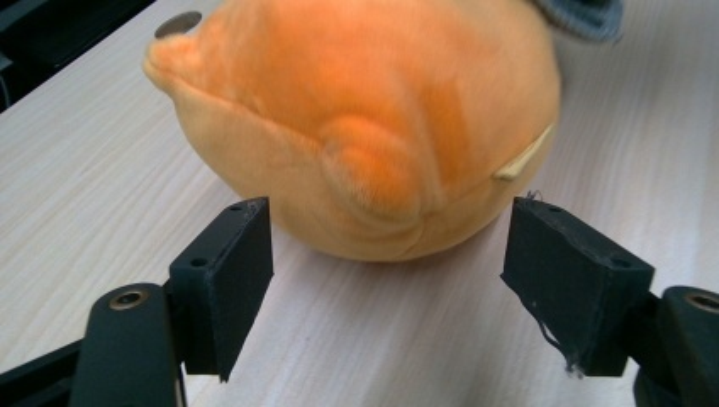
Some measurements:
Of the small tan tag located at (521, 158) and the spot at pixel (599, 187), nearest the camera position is the small tan tag located at (521, 158).
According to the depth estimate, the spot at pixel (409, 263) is one hundred fifty-eight millimetres from the camera.
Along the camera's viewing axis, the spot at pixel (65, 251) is two hundred seven millimetres out.
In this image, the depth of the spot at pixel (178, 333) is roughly sixty-seven millimetres.
